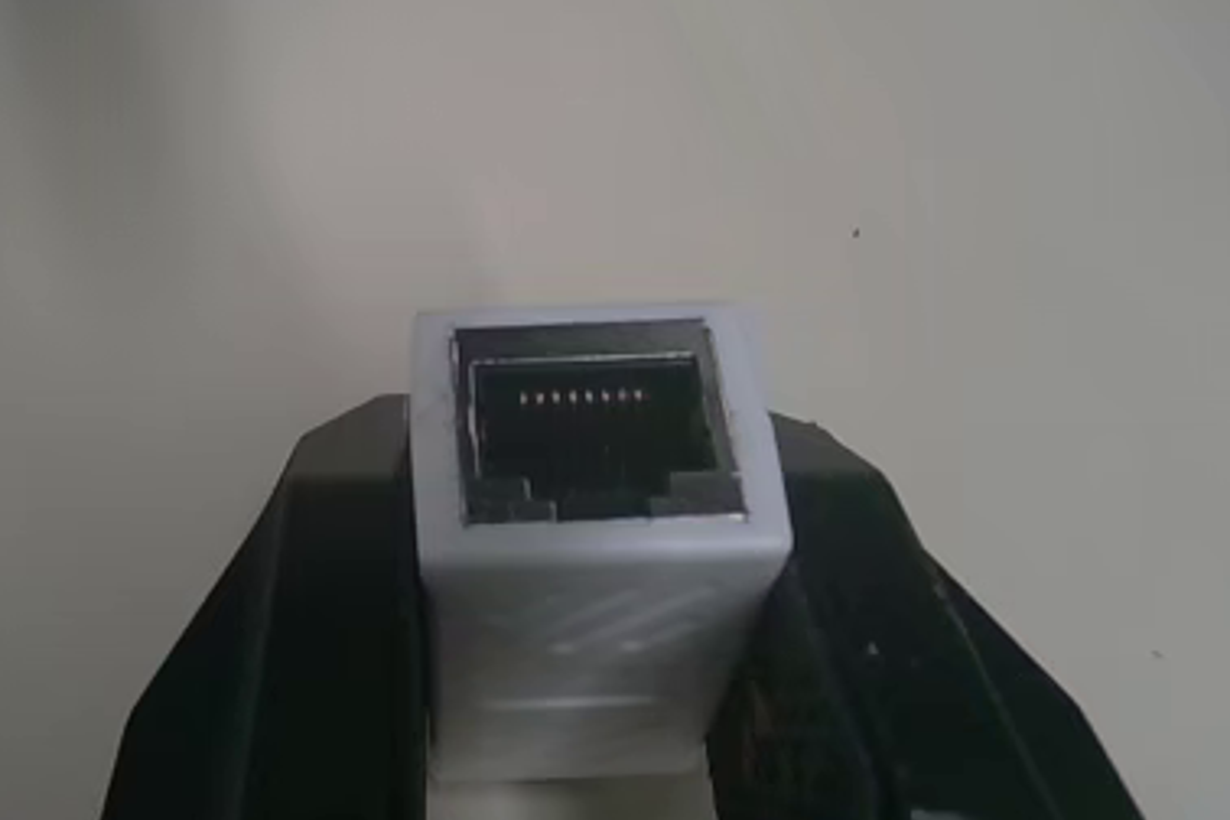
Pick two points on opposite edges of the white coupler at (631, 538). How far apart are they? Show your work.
True size ≈ 2.1 cm
Opposite edges: (417, 550), (790, 530)
Size in the image = √((790 - 417)² + (550 - 530)²) = 374 px
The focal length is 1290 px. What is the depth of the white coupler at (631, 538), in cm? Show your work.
Distance from the camera = focal length × true size / size in the image = 1290 × 2.1 / 374 = 7.2 cm
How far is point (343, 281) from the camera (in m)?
0.12
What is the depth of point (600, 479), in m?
0.07
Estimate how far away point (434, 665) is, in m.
0.08
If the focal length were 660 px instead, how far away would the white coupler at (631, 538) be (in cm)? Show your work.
Distance from the camera = focal length × true size / size in the image = 660 × 2.1 / 374 = 3.7 cm
